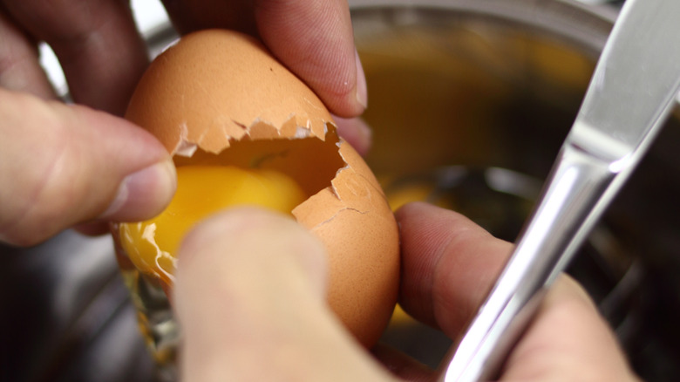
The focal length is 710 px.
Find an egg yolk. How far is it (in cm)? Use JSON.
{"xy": [200, 206], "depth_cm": 11.2}
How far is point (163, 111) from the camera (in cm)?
10.4
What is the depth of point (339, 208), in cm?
10.4
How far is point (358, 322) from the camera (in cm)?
10.6
